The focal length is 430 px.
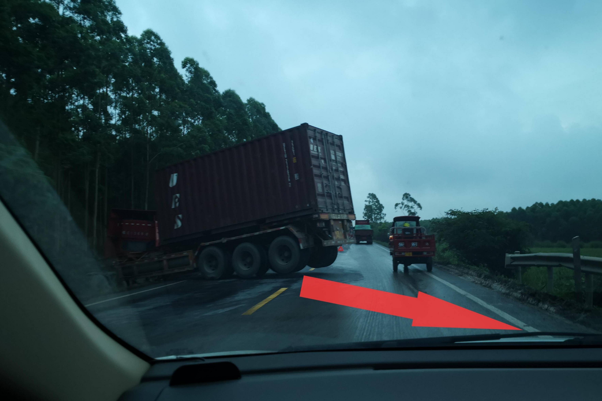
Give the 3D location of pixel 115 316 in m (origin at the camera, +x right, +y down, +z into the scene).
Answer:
(-1.54, 0.96, 3.56)

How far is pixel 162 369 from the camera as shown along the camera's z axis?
256cm

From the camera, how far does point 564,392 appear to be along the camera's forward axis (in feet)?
6.77

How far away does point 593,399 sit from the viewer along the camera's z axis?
6.59 ft

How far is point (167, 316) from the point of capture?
21.9 ft

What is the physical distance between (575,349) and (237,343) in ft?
10.2

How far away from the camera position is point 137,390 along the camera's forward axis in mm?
2318

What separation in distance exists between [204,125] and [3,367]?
2251cm

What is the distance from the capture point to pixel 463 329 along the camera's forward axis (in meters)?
5.39

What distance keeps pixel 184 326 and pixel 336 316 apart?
2079 mm

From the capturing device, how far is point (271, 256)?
1282 centimetres

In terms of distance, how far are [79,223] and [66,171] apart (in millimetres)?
2493

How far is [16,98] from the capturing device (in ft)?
9.98

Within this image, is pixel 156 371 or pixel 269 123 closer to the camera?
pixel 156 371

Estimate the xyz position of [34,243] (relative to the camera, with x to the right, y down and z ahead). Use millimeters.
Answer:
(-1127, 183, 1812)

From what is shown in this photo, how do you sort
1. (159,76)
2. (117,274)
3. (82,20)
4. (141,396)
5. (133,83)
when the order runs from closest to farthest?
1. (141,396)
2. (82,20)
3. (117,274)
4. (133,83)
5. (159,76)

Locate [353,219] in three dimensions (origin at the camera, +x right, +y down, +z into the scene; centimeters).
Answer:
(178, 64, 1466)

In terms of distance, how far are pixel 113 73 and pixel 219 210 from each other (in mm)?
5150

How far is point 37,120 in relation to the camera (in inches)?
140

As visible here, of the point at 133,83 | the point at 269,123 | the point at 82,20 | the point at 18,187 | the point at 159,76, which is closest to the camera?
the point at 18,187

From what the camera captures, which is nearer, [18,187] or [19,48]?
[18,187]

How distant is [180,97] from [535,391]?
24.5m

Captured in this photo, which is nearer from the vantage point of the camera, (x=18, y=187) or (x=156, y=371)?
(x=18, y=187)
